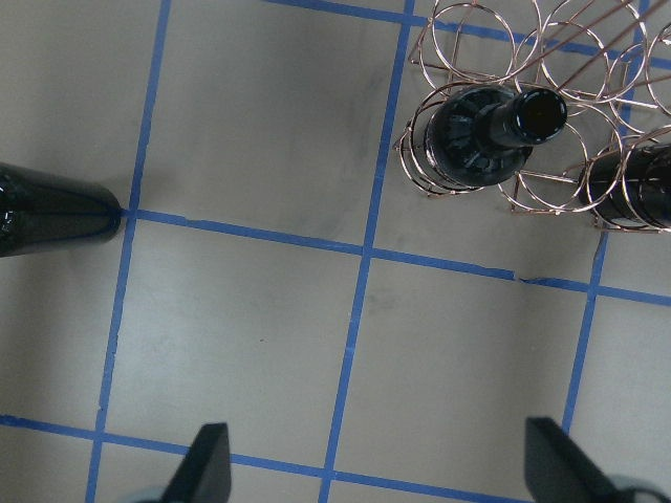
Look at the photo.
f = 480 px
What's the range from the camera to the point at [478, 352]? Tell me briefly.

Approximately 50.6 centimetres.

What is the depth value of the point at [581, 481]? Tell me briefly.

That's 11.1 centimetres.

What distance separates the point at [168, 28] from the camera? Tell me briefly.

Somewhere near 49.1 centimetres.

